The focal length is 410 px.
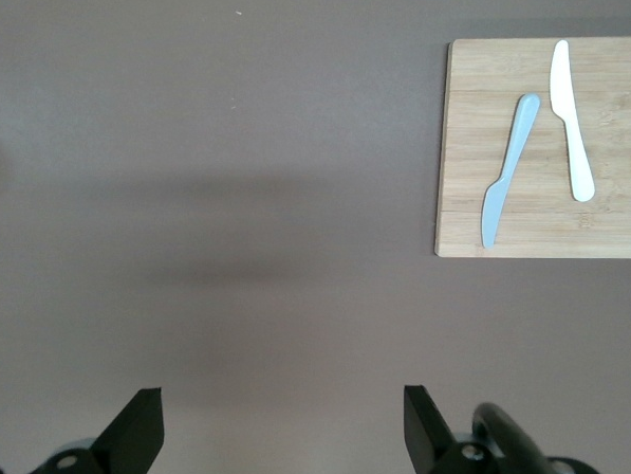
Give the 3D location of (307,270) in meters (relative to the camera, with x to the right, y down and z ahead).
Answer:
(-0.011, 0.041, 0.504)

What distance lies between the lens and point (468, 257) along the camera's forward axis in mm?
498

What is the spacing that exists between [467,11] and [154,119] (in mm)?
365

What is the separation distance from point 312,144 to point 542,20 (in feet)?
0.916

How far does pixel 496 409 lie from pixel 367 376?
0.386m

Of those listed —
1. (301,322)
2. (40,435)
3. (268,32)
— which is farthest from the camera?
(40,435)

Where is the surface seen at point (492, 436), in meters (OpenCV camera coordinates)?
(0.062, 0.070, 0.142)

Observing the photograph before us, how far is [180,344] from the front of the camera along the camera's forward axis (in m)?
0.527

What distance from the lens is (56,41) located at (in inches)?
17.78

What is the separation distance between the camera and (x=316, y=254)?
50.0 cm

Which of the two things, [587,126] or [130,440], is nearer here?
[130,440]

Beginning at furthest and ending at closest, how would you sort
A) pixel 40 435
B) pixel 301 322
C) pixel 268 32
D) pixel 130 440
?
pixel 40 435 > pixel 301 322 > pixel 268 32 > pixel 130 440

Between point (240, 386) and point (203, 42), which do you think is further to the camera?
point (240, 386)

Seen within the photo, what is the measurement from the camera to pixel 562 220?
475 mm

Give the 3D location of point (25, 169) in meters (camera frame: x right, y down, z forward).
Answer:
(-0.347, -0.080, 0.482)

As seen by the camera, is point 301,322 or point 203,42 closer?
point 203,42

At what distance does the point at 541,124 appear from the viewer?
45.2 cm

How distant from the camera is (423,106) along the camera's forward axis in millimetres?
462

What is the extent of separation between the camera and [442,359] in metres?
0.527

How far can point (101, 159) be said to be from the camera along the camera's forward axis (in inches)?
18.83

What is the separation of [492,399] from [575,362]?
0.379 feet

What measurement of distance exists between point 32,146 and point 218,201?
0.228 m

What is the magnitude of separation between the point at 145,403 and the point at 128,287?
418 millimetres
